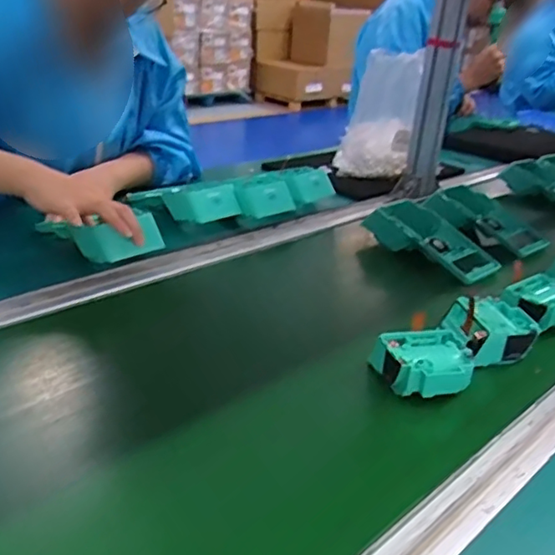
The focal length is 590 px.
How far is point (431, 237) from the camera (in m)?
0.806
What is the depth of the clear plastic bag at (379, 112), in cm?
109.6
